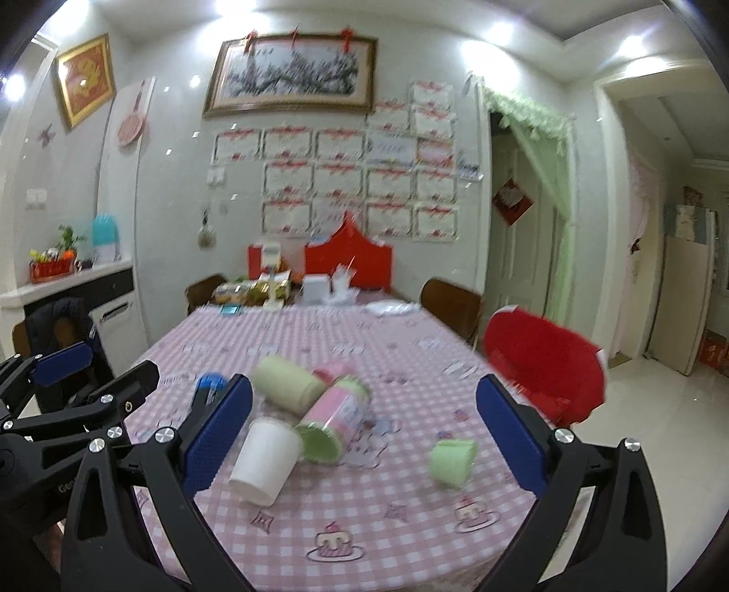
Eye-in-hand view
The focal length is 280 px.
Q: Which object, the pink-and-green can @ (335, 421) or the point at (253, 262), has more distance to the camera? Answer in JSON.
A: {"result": "point at (253, 262)"}
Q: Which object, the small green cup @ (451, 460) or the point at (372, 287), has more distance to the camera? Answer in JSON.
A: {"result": "point at (372, 287)"}
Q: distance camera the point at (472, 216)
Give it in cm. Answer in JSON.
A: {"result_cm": 157.7}
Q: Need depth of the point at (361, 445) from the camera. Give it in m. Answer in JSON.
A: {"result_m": 0.359}
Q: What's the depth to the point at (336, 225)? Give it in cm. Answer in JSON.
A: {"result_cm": 145.7}
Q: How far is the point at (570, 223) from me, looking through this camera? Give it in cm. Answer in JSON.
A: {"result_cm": 171.0}
